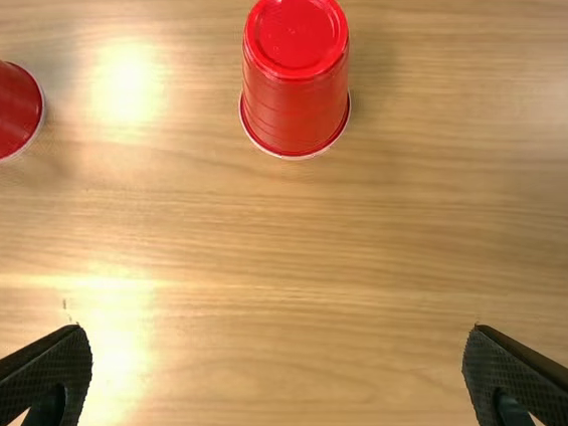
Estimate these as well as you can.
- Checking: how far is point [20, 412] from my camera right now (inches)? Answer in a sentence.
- Looking through the camera, point [20, 412] is about 2.8 inches away.
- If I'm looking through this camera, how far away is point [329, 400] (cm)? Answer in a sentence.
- Relative to the camera, point [329, 400] sits at a depth of 31.3 centimeters.
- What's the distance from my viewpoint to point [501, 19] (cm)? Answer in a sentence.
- Point [501, 19] lies at roughly 34.8 centimeters from the camera.
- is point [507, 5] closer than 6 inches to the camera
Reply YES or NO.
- NO
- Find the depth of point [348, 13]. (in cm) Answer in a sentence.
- The z-distance from the camera to point [348, 13] is 35.0 centimeters.
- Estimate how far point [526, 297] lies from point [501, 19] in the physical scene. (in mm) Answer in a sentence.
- A straight line from point [501, 19] to point [526, 297] would be 245 millimeters long.
